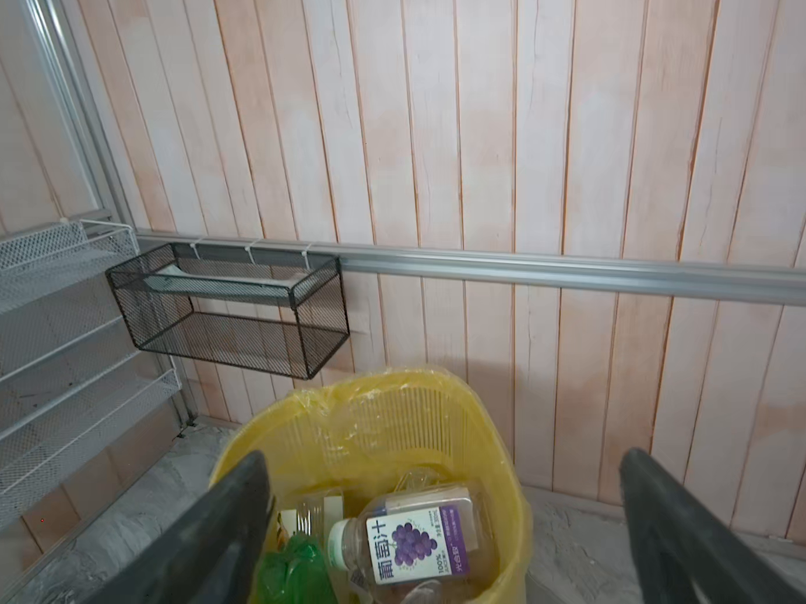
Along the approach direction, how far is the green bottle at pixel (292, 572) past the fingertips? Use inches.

4.9 in

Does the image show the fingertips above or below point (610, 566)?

above

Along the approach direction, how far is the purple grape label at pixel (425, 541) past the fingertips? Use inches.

5.6 in

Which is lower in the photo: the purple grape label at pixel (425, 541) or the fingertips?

the purple grape label at pixel (425, 541)

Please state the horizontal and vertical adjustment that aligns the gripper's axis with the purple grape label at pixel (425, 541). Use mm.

left: 22 mm / down: 289 mm

